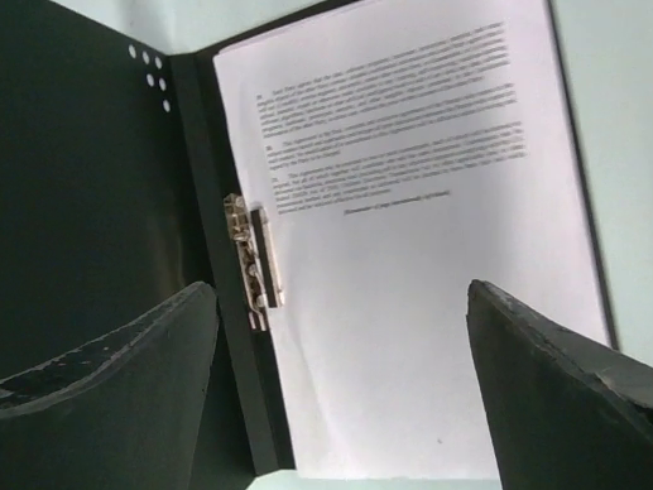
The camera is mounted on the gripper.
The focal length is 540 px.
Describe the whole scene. An open dark folder lies on a pale surface, holding white pages with printed text near the top. A clip mechanism sits along the left edge of the pages. Two dark gripper fingers reach in from the bottom of the view.
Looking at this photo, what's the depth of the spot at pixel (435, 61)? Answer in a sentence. The distance between the camera and the spot at pixel (435, 61) comes out to 31.4 cm.
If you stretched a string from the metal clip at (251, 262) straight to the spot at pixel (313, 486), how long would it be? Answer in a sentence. As the crow flies, the metal clip at (251, 262) to the spot at pixel (313, 486) is 16.5 cm.
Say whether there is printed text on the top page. Yes, there is.
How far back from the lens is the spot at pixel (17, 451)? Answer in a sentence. Measured from the camera, the spot at pixel (17, 451) is 6.0 cm away.
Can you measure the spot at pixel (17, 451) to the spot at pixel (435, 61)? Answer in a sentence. The estimated distance from the spot at pixel (435, 61) to the spot at pixel (17, 451) is 30.1 cm.
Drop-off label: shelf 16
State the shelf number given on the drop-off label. Shelf 16
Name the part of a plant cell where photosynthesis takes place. The chloroplast
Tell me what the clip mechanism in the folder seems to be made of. It seems to be made of shiny metal.
